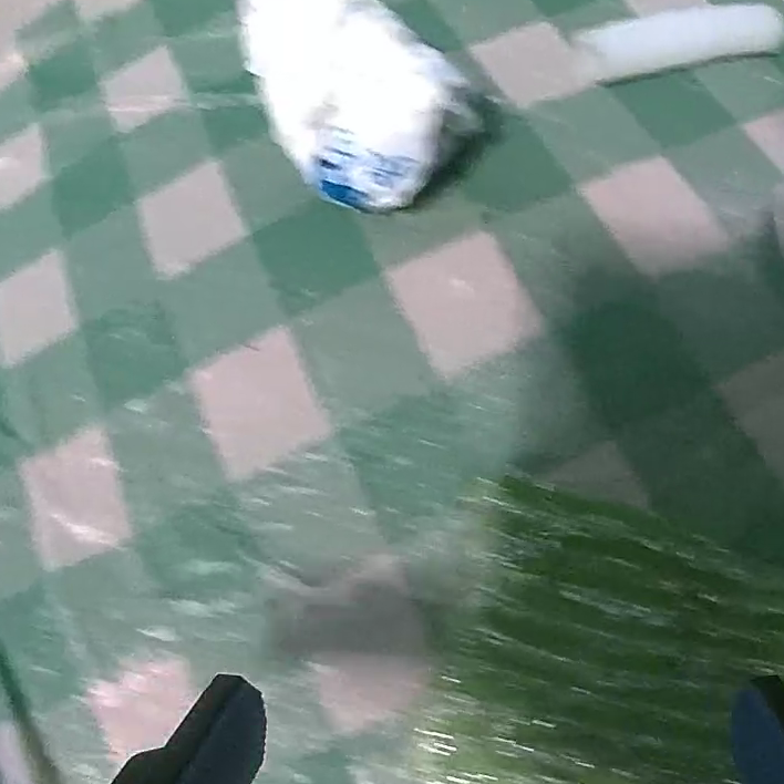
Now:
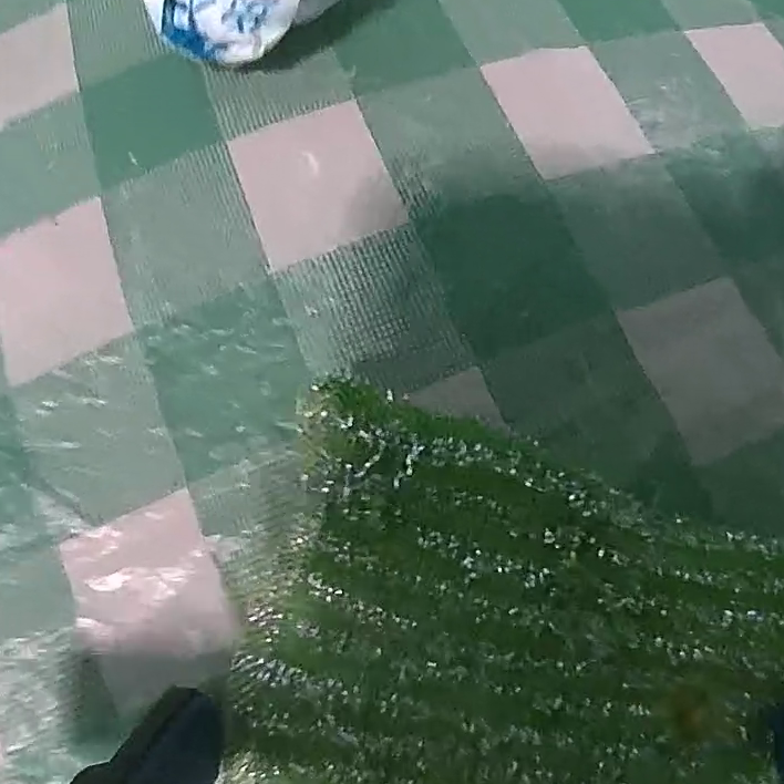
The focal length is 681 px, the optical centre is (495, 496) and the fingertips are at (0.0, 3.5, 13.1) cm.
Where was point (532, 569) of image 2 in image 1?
[656, 612]
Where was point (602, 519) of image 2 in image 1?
[709, 571]
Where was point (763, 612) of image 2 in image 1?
out of view
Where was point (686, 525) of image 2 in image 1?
[774, 572]
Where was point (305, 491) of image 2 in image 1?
[483, 556]
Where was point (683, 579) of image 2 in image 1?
[775, 614]
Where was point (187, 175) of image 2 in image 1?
[358, 303]
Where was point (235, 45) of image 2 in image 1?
[382, 196]
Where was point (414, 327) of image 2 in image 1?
[561, 414]
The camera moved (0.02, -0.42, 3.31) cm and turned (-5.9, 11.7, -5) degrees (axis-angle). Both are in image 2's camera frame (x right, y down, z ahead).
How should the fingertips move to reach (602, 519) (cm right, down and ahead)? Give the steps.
Match in image 1: (709, 571)
Lens distortion: too large to triangulate
Estimated depth ~ 11.1 cm
Right of the camera = (x - centre x) * depth / focal length = (602 - 495) * 11.1 / 681 = 1.7 cm
Down from the camera = (y - centre y) * depth / focal length = (519 - 496) * 11.1 / 681 = 0.4 cm
Offset = (right, down, depth) - fingertips = (1.7, 0.4, 11.1) - (0.0, 3.5, 13.1) = (1.7, -3.1, -2.0) cm
Would the fingertips close on that exact spot? no
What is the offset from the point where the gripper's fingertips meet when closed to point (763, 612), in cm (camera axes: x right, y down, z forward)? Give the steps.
Match in image 1: out of view, so can't triangulate
Estimated depth ~ 11.1 cm
Right of the camera ~ 4.7 cm
Down from the camera ~ 2.0 cm
Offset = (right, down, depth) - fingertips = (4.7, 2.0, 11.1) - (0.0, 3.5, 13.1) = (4.7, -1.5, -2.0) cm
Would the fingertips close on that exact spot? no
